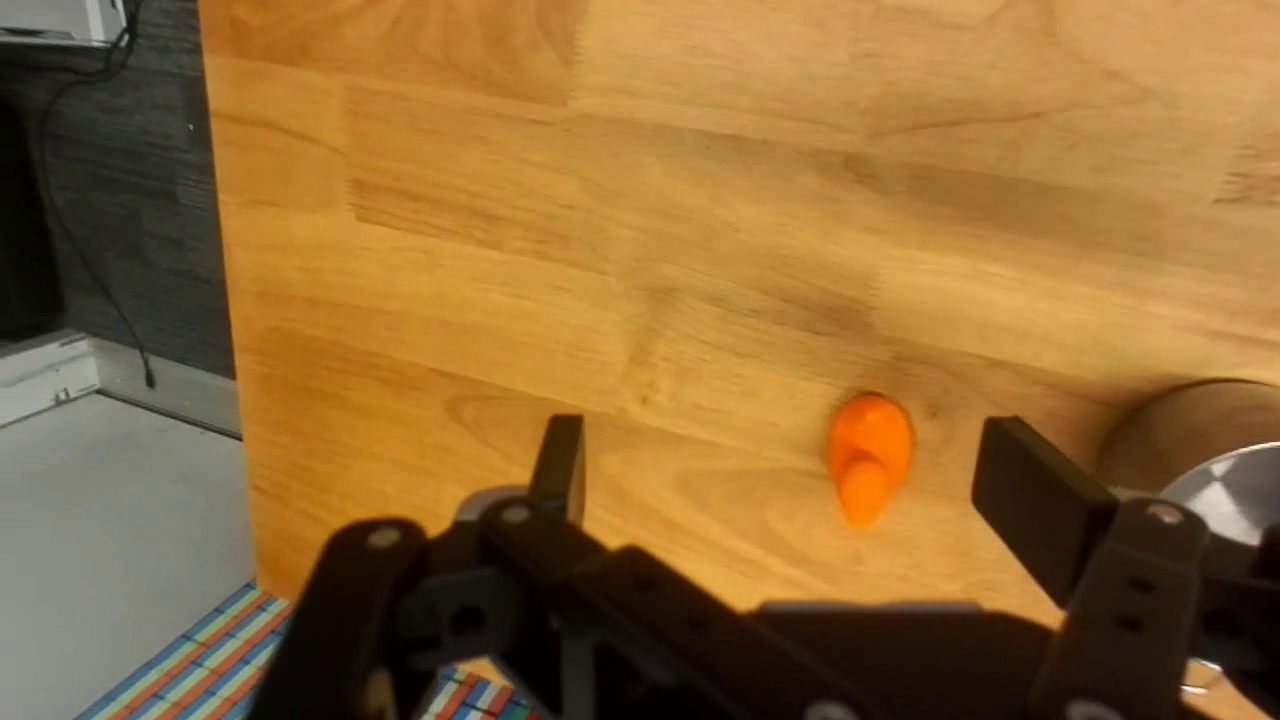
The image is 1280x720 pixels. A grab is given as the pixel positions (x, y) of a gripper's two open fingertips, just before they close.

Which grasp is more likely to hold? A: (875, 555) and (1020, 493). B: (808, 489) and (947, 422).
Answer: B

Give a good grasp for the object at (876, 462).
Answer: [[806, 438], [932, 457]]

